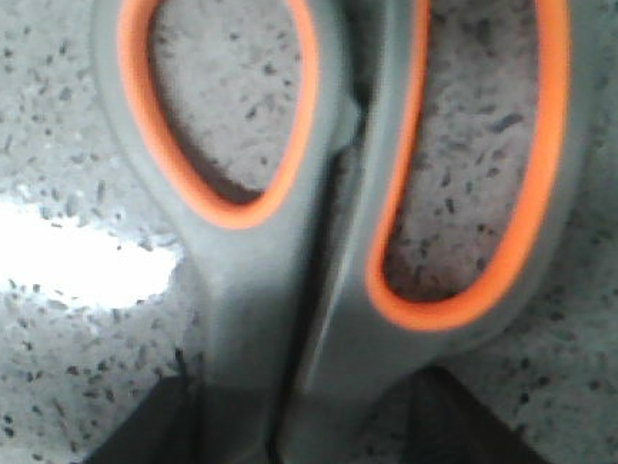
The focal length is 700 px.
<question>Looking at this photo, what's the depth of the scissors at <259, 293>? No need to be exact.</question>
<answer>110 millimeters.</answer>
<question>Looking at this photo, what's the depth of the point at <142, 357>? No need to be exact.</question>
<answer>123 millimeters.</answer>
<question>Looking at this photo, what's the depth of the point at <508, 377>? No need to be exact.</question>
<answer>124 millimeters.</answer>
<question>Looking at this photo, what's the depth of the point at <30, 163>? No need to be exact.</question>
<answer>118 millimeters.</answer>
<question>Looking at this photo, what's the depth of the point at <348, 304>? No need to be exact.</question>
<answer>110 millimeters.</answer>
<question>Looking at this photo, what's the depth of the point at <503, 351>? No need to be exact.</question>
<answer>123 millimeters.</answer>
